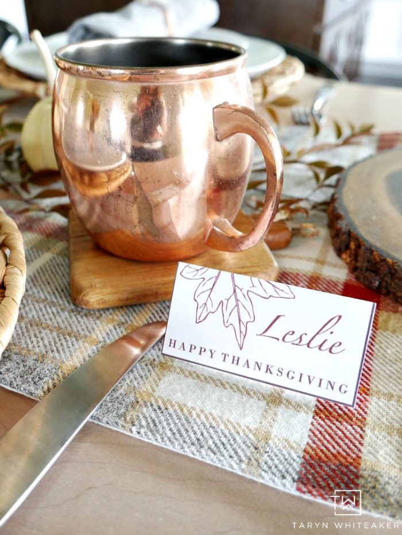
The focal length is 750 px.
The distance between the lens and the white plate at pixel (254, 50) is 66 cm.
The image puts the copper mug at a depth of 35 cm.
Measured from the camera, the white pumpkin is 49 cm away.
